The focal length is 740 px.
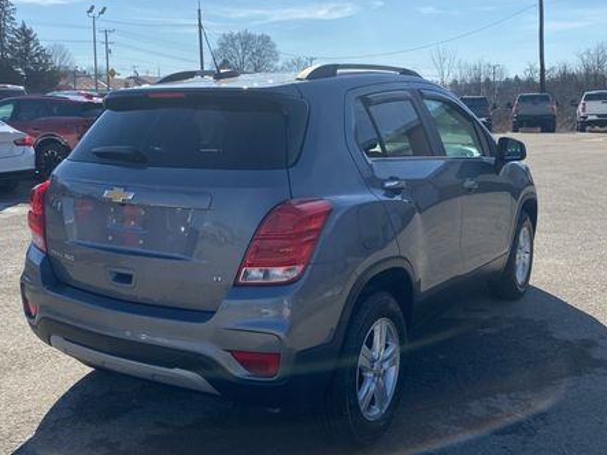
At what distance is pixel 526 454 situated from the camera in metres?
3.66

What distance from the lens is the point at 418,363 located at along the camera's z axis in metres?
4.80

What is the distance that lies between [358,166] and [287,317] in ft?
2.96

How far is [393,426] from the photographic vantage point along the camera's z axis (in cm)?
396

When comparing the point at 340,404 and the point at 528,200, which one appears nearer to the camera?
the point at 340,404

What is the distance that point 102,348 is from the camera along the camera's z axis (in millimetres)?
3498

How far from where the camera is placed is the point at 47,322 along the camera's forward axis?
3741 mm

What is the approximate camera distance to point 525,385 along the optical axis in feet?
14.6

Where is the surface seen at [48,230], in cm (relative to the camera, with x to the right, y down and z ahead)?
(-133, 2, 385)

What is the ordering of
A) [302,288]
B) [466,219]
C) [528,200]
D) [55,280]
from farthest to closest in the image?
[528,200] → [466,219] → [55,280] → [302,288]

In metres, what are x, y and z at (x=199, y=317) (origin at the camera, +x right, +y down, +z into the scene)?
(-0.46, 0.39, 3.25)

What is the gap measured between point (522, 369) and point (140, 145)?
107 inches

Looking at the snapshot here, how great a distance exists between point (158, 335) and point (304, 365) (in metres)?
0.66

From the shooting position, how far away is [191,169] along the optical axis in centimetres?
340

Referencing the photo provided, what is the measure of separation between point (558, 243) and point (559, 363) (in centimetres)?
377

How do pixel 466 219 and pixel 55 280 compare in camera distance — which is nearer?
pixel 55 280

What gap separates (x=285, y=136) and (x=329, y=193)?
1.13 ft

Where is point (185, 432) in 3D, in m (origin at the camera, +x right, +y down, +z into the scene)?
(-0.61, 1.06, 3.87)

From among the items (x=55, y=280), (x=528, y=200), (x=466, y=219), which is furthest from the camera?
(x=528, y=200)

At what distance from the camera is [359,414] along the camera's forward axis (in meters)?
3.58

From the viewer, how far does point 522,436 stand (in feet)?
12.6

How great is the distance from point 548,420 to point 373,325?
3.71 feet

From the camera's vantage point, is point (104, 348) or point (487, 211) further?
point (487, 211)
